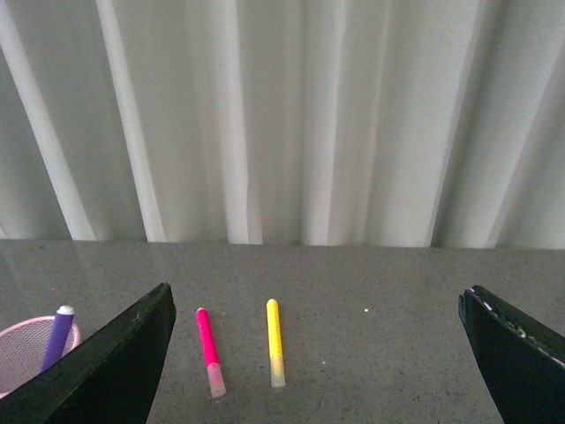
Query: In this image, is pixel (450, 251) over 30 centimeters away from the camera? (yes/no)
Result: yes
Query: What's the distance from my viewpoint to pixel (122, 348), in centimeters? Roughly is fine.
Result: 7 centimeters
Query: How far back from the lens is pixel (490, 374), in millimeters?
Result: 87 millimeters
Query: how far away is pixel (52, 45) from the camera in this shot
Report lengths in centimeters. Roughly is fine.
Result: 51 centimeters
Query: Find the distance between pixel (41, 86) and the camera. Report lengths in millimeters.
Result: 514 millimeters
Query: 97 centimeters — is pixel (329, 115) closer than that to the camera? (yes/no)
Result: yes
